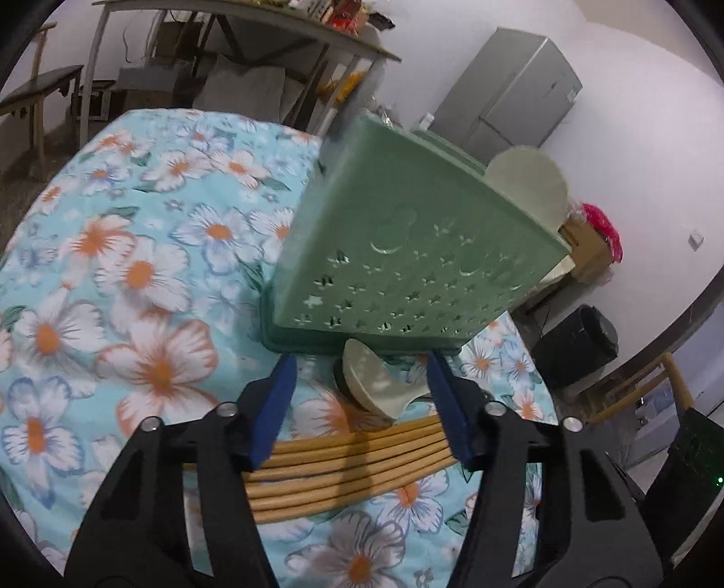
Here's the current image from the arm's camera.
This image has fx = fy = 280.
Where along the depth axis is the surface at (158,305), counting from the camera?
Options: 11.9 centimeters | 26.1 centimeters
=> 11.9 centimeters
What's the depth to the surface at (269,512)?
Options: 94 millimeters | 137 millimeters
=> 94 millimeters
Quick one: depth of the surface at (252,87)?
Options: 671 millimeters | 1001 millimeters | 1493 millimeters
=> 1001 millimeters
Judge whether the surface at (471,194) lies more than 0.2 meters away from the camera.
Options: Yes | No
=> No
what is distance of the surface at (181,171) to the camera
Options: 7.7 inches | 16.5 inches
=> 7.7 inches
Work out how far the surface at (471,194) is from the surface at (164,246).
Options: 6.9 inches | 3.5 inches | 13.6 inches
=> 6.9 inches
